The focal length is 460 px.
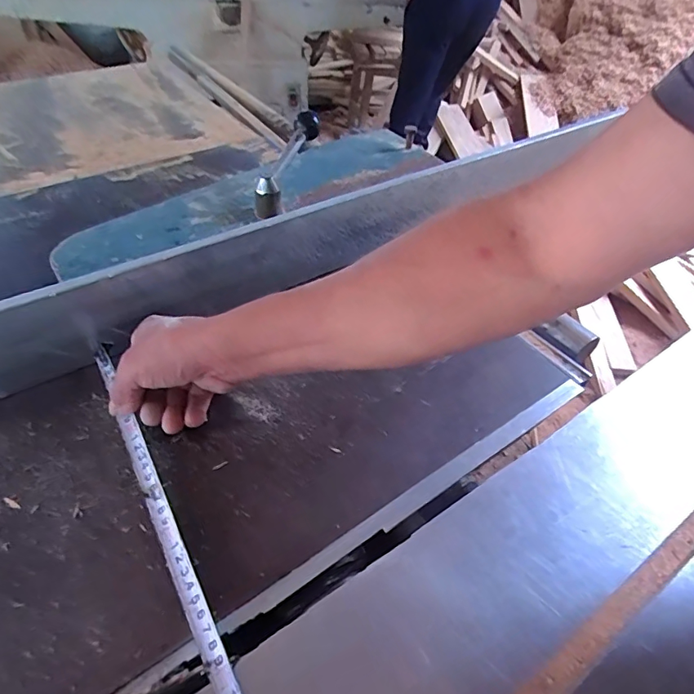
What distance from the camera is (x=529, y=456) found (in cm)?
39.7

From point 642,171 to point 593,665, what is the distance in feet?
0.995

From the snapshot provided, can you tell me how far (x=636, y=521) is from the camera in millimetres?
361

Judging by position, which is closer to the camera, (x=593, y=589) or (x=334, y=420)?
(x=593, y=589)

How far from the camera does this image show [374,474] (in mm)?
379

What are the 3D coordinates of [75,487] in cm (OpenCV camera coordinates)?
(-21.5, 11.1, 36.2)

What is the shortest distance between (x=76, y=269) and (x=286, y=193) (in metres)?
0.247

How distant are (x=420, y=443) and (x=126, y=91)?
971mm

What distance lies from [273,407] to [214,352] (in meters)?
0.098

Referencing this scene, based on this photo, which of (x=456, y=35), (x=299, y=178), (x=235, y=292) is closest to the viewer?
(x=235, y=292)

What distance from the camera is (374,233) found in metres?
0.558

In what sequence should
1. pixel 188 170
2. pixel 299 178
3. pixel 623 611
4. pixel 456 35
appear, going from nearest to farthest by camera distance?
pixel 623 611, pixel 299 178, pixel 188 170, pixel 456 35

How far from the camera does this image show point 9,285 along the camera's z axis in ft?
1.772

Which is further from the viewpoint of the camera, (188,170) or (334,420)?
(188,170)

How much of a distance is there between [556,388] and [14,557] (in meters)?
0.474

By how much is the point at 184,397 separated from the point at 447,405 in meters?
0.242

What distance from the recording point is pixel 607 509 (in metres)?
0.368

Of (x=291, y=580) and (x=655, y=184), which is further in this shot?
(x=291, y=580)

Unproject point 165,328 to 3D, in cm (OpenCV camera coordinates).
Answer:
(-14.2, -1.4, 35.6)

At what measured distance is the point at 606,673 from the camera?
29.1 cm

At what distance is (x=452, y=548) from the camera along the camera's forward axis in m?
0.342

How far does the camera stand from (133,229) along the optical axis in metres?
0.494

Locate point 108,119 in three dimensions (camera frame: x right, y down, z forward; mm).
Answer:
(-449, -429, 860)
